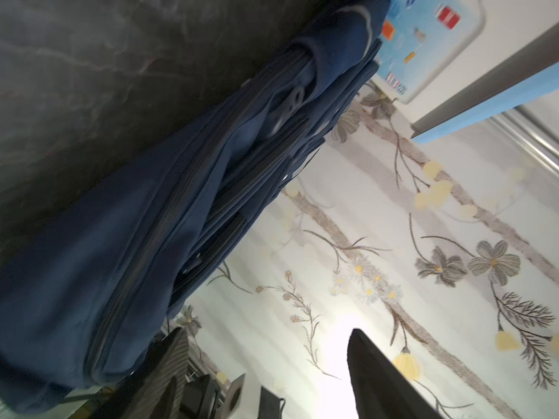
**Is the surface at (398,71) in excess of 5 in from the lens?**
Yes

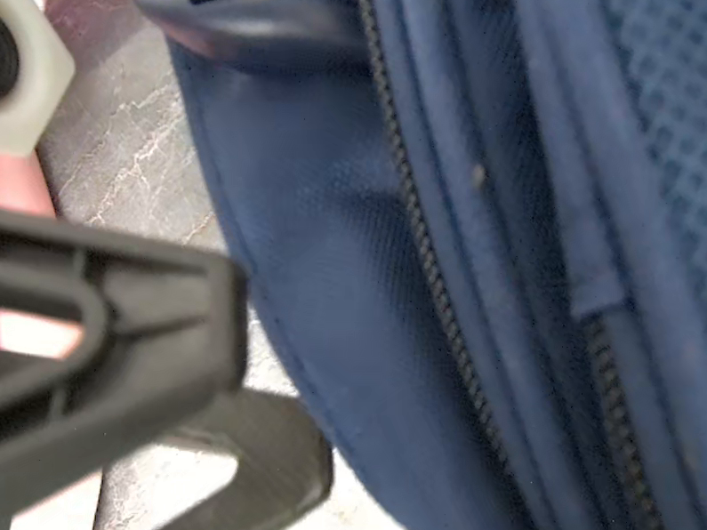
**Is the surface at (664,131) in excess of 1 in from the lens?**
Yes

